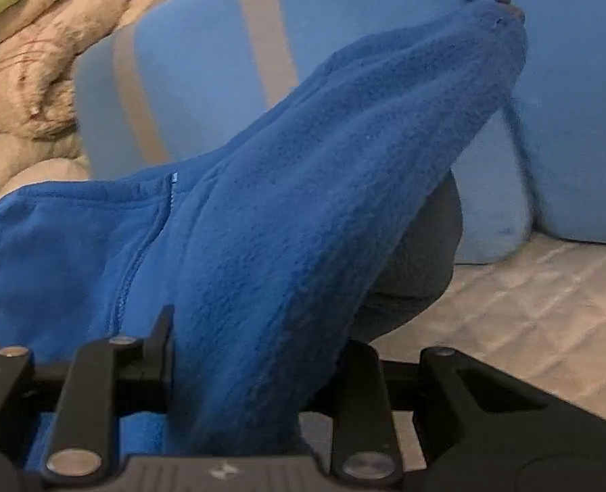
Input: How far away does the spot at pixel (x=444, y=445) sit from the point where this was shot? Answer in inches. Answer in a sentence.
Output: From the viewpoint of this photo, the spot at pixel (x=444, y=445) is 3.0 inches away.
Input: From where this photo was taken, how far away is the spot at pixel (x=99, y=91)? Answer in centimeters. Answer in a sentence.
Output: The spot at pixel (x=99, y=91) sits 55.5 centimeters from the camera.
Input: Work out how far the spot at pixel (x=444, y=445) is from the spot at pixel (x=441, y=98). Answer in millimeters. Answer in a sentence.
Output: The spot at pixel (x=441, y=98) lies at a distance from the spot at pixel (x=444, y=445) of about 70 millimeters.
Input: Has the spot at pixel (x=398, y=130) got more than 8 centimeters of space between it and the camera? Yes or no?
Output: yes
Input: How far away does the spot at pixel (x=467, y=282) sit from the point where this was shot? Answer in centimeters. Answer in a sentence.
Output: The distance between the lens and the spot at pixel (x=467, y=282) is 42.1 centimeters.
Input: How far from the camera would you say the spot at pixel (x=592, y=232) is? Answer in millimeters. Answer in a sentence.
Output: The z-distance from the camera to the spot at pixel (x=592, y=232) is 359 millimeters.
